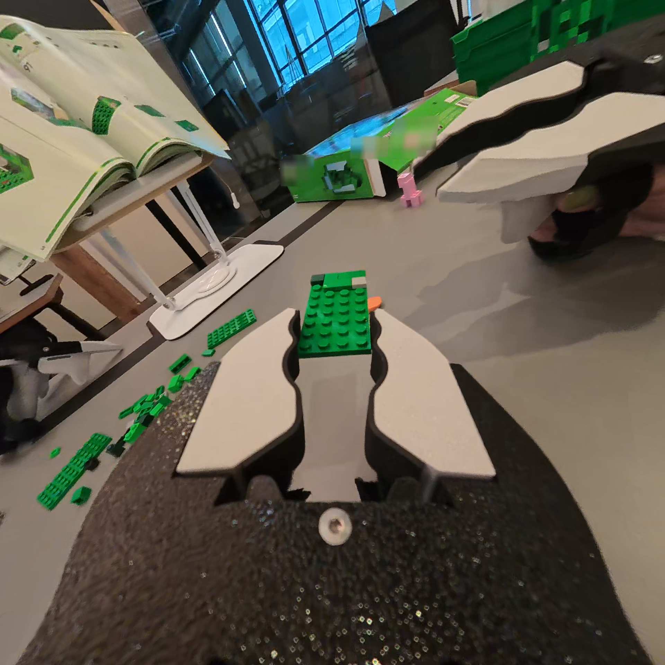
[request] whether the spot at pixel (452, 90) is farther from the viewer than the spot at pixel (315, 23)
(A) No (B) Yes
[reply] A
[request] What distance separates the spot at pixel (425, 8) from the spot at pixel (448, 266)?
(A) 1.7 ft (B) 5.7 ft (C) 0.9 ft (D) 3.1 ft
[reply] B
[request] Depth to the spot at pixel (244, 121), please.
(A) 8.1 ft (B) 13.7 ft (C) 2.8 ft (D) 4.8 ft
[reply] B
